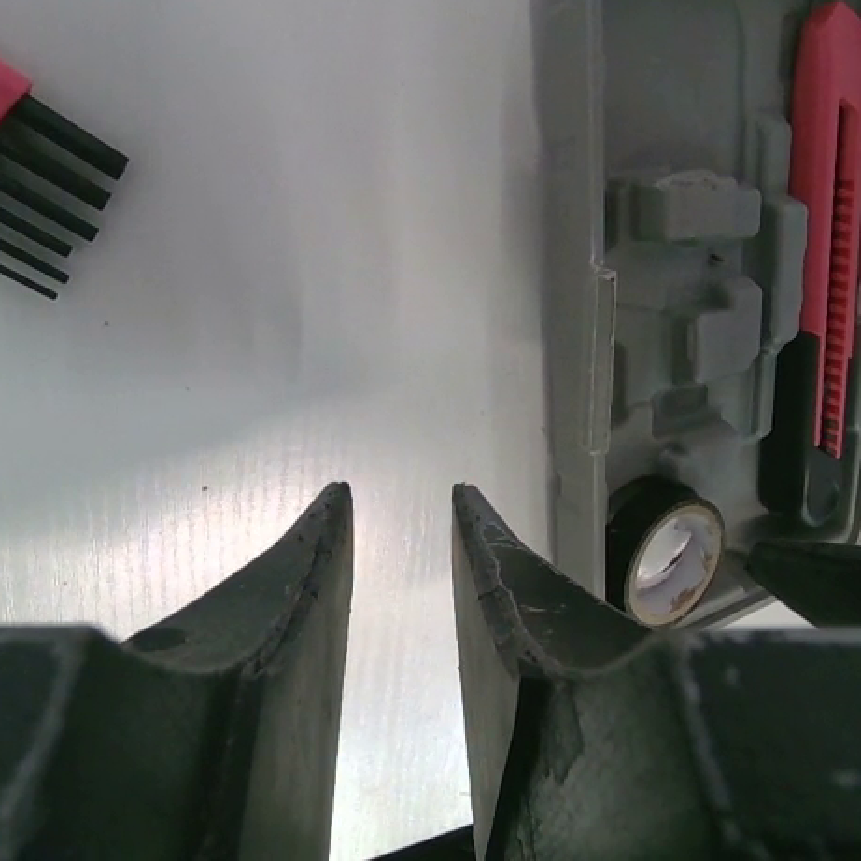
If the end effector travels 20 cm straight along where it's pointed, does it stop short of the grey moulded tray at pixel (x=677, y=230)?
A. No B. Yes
A
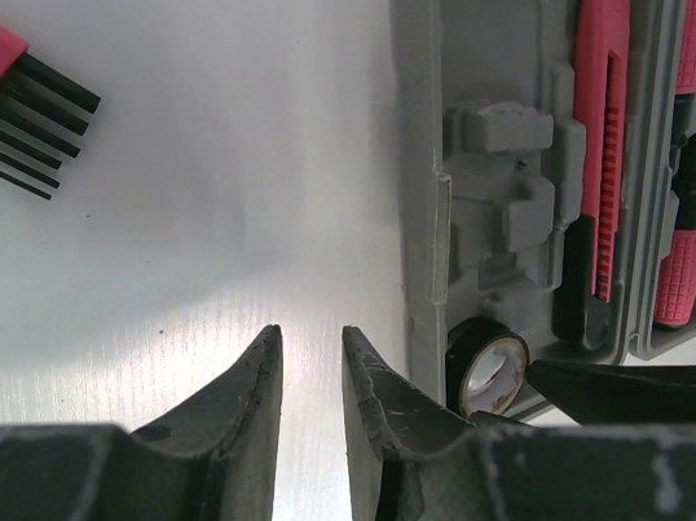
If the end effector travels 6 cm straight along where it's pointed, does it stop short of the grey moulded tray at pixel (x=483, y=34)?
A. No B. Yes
B
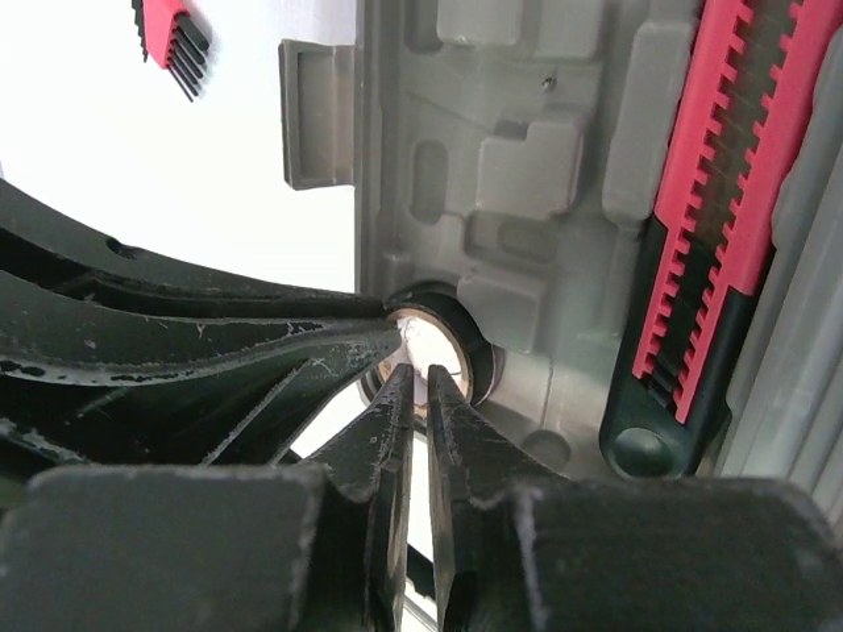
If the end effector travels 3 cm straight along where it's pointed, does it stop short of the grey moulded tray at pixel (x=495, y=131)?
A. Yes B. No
A
